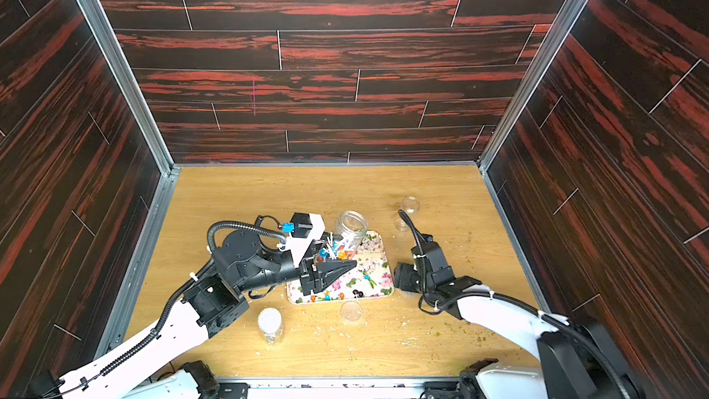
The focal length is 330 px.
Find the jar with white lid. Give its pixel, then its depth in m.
(269, 319), 0.762 m
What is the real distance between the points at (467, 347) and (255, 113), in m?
0.893
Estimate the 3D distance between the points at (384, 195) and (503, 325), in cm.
63.6
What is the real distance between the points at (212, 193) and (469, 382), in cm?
90.7
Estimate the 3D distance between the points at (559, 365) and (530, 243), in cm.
67.3
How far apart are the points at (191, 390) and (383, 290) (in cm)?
52.6
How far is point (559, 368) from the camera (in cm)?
43.1
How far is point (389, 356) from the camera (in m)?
0.817
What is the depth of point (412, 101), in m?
1.022
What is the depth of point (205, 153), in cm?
122.1
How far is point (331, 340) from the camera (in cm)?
83.9
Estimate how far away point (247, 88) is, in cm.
99.8
